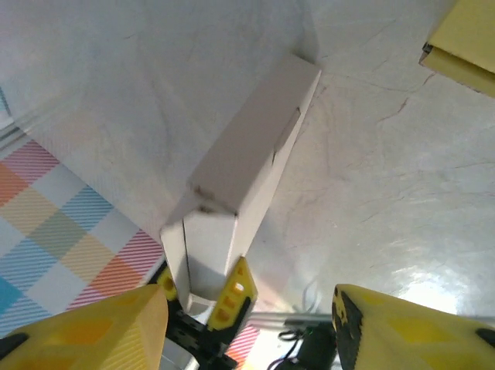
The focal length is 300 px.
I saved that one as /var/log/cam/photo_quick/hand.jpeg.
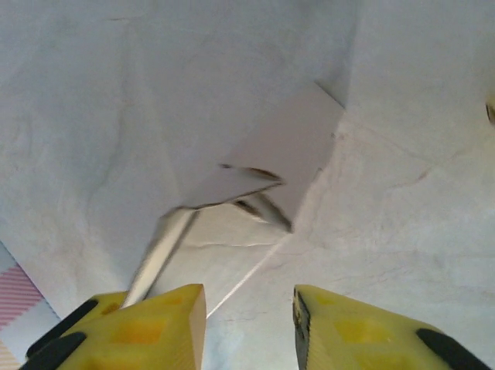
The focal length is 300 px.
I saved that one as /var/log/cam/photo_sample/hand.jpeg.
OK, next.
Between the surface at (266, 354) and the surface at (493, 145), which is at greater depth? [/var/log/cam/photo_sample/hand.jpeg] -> the surface at (266, 354)
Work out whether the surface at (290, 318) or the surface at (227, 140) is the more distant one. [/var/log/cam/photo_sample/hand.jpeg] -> the surface at (290, 318)
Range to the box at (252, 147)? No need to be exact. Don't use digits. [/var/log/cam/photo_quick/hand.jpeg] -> one hundred sixty millimetres
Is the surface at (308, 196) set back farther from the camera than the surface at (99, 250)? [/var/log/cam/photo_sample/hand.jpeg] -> no
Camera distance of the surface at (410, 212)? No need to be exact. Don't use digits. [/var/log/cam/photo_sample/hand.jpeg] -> one hundred ninety-seven millimetres
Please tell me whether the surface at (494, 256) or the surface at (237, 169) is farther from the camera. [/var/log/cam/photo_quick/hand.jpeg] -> the surface at (494, 256)
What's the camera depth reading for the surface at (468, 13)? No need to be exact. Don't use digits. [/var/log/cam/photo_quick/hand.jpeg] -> one hundred twenty-six millimetres
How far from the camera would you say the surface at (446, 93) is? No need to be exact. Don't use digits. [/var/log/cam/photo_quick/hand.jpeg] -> one hundred eighty-one millimetres
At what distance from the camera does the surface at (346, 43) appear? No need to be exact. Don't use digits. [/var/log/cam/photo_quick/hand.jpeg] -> one hundred ninety-two millimetres
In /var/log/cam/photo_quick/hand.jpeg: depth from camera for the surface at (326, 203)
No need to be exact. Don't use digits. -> three hundred ten millimetres
